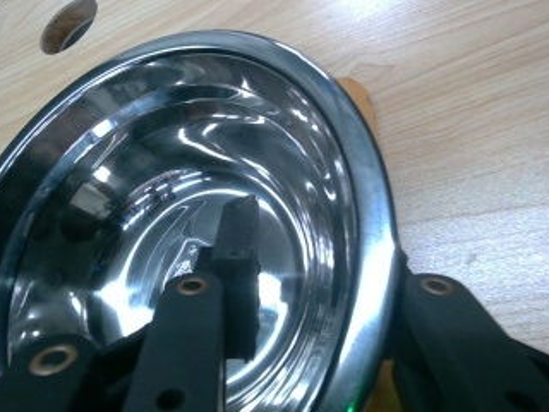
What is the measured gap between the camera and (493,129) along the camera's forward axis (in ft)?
0.407

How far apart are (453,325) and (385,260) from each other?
1.6 centimetres

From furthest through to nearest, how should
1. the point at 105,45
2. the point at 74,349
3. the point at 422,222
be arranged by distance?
1. the point at 105,45
2. the point at 422,222
3. the point at 74,349

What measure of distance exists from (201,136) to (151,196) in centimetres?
3.5

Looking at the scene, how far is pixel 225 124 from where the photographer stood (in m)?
0.130

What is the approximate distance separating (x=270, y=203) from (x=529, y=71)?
0.098m

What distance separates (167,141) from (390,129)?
85 mm

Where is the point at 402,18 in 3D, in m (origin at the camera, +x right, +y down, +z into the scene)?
(0.052, -0.077, 0.154)

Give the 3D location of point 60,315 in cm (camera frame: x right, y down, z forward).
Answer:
(-8.0, 4.1, 13.5)

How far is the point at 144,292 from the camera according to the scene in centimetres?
13.1

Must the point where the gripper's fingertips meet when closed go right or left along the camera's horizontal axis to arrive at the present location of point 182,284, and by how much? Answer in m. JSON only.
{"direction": "left", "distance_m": 0.022}

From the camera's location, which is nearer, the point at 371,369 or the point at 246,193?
the point at 371,369

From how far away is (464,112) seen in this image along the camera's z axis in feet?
0.425

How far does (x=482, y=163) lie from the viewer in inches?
4.77

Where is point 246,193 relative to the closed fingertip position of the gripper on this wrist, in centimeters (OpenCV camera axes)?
(-1.4, -1.1, 1.5)

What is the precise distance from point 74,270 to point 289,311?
0.098 meters

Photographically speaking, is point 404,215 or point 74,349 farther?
point 404,215

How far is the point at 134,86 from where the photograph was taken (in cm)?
13.8

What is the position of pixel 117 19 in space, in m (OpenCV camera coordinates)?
(-0.099, -0.118, 0.230)

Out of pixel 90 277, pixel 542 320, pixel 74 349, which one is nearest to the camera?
pixel 74 349

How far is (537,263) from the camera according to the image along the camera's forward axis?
0.347 ft

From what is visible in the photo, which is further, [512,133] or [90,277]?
[90,277]

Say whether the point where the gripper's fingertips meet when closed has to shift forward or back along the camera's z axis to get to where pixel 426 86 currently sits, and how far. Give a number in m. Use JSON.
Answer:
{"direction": "forward", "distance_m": 0.026}

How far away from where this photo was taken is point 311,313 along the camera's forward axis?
8.9 centimetres

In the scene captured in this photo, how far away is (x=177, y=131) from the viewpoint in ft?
0.471

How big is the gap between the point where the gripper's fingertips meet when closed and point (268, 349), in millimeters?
36

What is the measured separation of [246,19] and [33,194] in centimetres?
12.9
